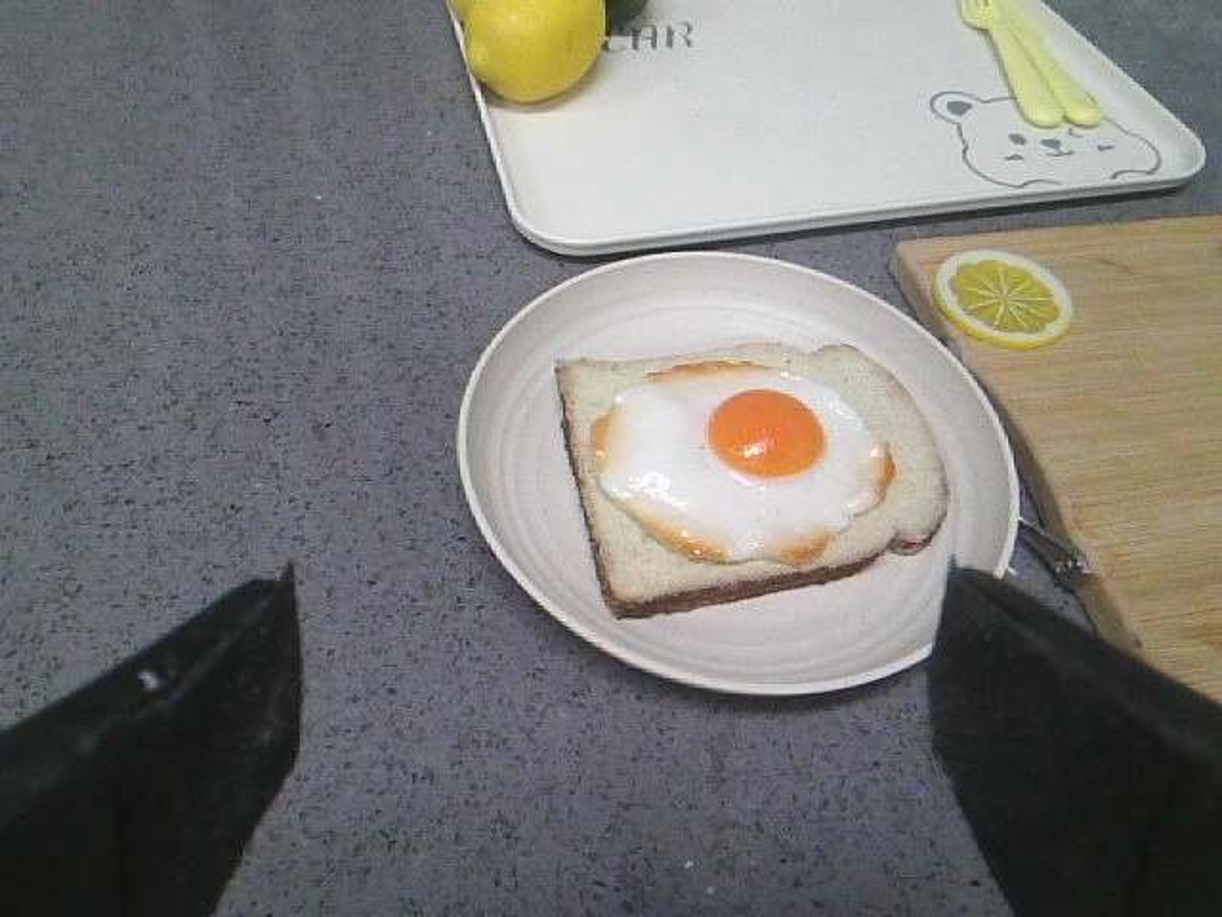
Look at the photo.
> For the round white plate, is its width over 30 centimetres?
No.
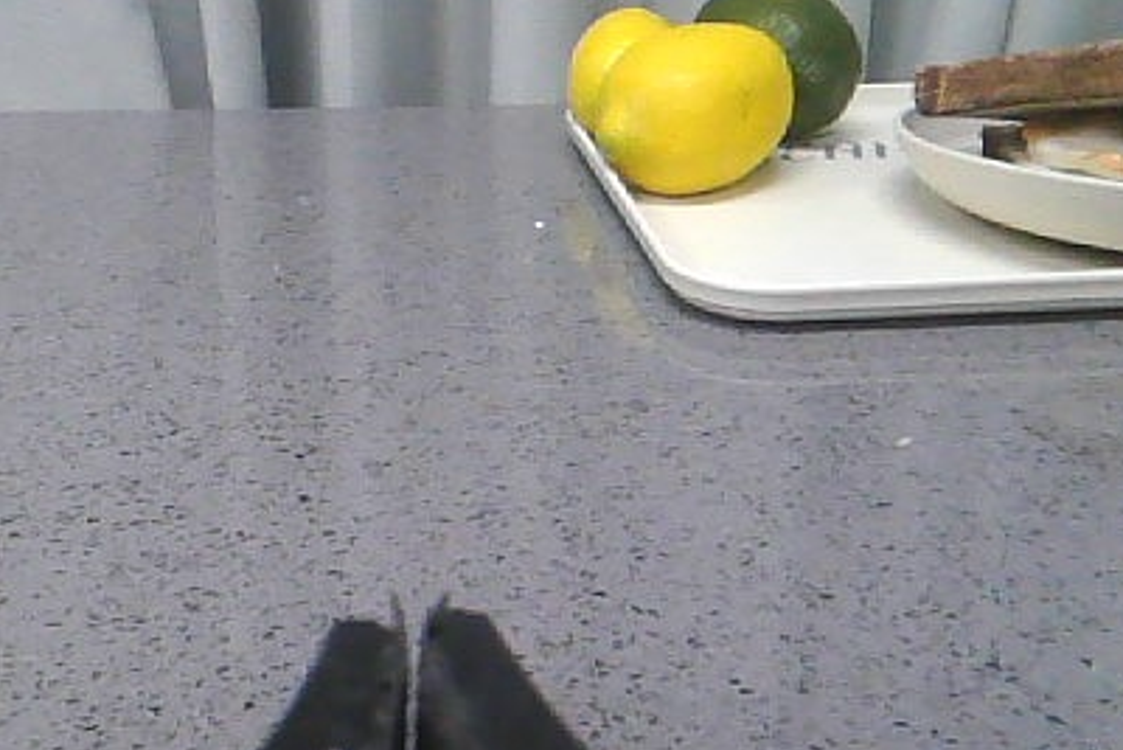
> For the whole lemon near [694, 102], is its width over 20 centimetres?
No.
